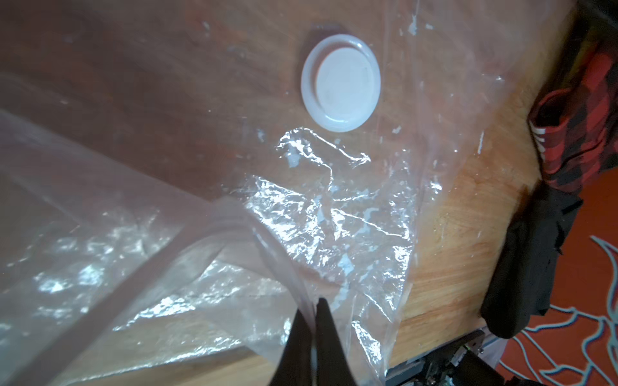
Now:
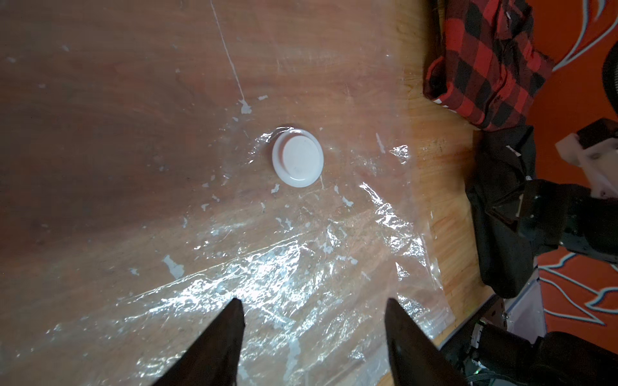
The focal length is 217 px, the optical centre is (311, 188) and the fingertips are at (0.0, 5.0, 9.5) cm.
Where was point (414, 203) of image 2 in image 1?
[471, 216]
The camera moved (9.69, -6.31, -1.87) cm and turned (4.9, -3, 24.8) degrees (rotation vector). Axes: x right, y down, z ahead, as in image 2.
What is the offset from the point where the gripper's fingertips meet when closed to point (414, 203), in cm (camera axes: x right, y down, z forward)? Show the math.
Same point in image 1: (471, 216)
Lens distortion: small
With the camera's turn undone = (471, 216) rotated by (-4.9, 3, -24.8) degrees = (490, 160)
Parallax in x = 490 - 414 = 76 px
Pixels from centre = 490 - 311 = 179 px
Depth = (focal length * move right - pixels from centre * move ahead) / parallax = (217 * 9.69 - 179 * (-1.87)) / 76 = (2102.73 - (-334.73)) / 76 = 2437.46 / 76 = 32.1 cm
Right of the camera = (x - centre x) * depth / focal length = (414 - 311) * 32.1 / 217 = 15.2 cm
Down from the camera = (y - centre y) * depth / focal length = (203 - 188) * 32.1 / 217 = 2.2 cm
From the fingertips = (right, down, depth) - fingertips = (15.2, 2.2, 32.1) - (0.0, 5.0, 9.5) = (15.2, -2.8, 22.6) cm
Between the fingers? no
